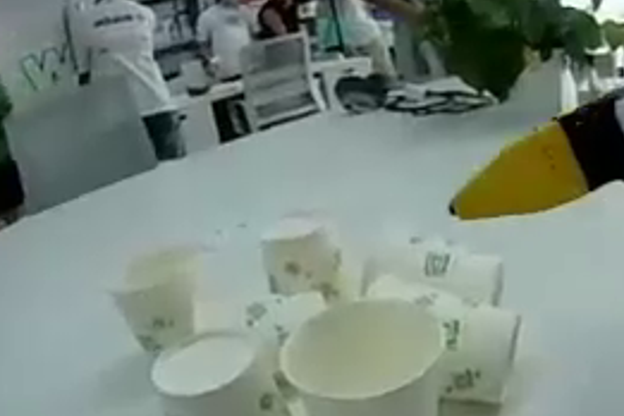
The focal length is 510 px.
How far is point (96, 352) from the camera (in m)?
0.402
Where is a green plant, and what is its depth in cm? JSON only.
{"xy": [486, 27], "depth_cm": 76.2}
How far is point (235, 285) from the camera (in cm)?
48.0
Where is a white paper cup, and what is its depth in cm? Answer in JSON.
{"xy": [359, 362], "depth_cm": 23.4}
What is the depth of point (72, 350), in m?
0.412
